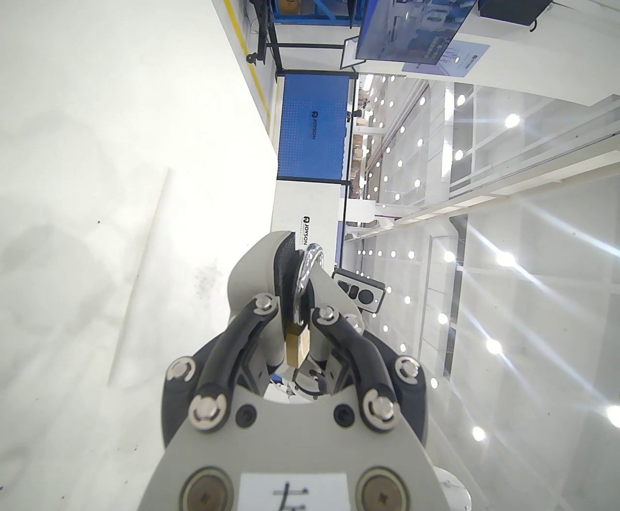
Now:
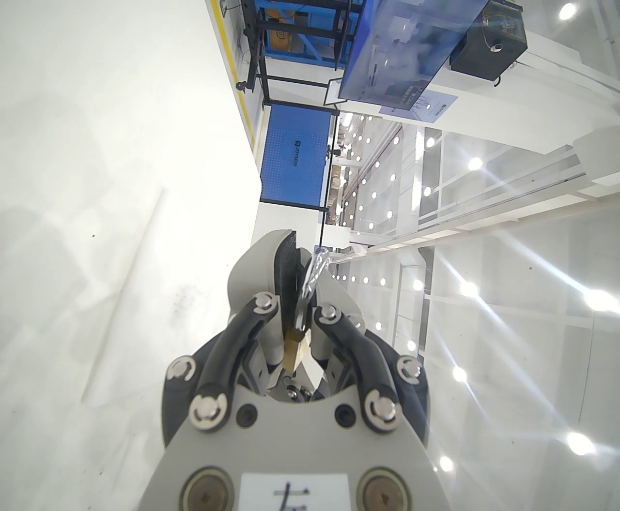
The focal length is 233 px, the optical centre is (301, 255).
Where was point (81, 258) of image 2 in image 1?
[89, 247]
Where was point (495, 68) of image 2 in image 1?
[530, 11]
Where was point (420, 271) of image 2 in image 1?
[452, 242]
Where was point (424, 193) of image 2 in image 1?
[455, 157]
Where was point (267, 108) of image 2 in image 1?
[281, 79]
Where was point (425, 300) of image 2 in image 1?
[457, 271]
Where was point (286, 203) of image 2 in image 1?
[305, 179]
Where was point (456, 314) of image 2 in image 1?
[491, 286]
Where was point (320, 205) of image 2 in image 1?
[342, 178]
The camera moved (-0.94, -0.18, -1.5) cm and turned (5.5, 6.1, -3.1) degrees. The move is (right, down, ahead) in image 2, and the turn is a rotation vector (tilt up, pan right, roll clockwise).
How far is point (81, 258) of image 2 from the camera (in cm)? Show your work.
In image 1: (89, 247)
Lens distortion: too large to triangulate
Depth ≈ 14.7 cm
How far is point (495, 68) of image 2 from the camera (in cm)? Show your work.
In image 1: (530, 11)
Lens distortion: too large to triangulate
Depth ≈ 210.0 cm
